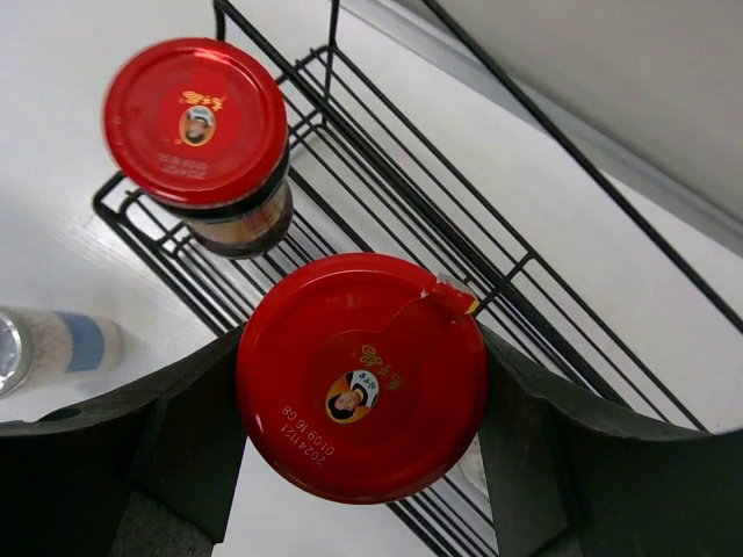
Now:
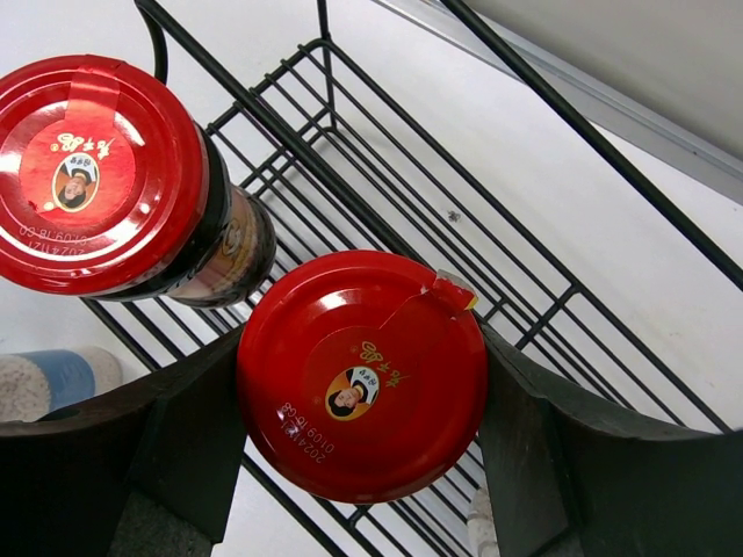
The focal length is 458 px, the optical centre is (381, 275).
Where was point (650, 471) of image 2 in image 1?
on the gripper
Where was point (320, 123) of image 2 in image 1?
[312, 121]
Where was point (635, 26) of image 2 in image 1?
[575, 53]
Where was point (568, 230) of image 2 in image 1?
[521, 220]
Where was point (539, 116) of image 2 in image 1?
[497, 124]
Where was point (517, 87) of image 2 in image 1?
[477, 98]
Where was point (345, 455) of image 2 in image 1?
moved
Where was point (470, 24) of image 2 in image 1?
[462, 39]
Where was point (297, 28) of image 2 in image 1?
[291, 36]
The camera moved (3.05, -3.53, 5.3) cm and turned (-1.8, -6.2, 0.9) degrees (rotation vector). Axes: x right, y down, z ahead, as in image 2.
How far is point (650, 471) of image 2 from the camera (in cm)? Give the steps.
Same point in image 1: it moves with the camera, so can't triangulate
Depth by eye: about 4.8 cm
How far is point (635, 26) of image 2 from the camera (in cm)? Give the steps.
Same point in image 1: (575, 53)
Lens distortion: small
With the camera's turn undone = (575, 53) rotated by (1.8, 6.2, -0.9) degrees = (636, 19)
Parallax in y = 19 - 26 = -7 px, too small to triangulate
Depth by eye: about 36.1 cm
